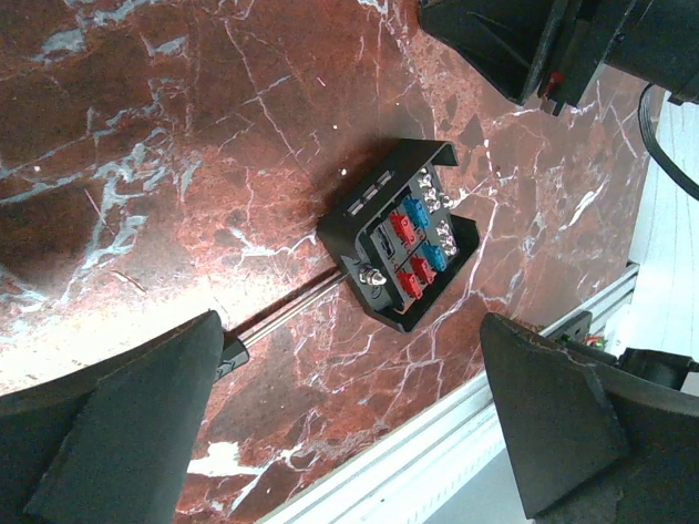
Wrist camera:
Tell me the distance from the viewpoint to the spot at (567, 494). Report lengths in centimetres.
Approximately 9 cm.
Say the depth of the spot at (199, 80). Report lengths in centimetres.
Approximately 18 cm.
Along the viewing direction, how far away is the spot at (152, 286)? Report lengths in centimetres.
Approximately 19 cm.
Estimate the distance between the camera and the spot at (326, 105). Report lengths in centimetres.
Approximately 22 cm.
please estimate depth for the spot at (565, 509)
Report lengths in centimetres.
Approximately 9 cm.
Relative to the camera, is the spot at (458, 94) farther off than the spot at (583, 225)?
No.
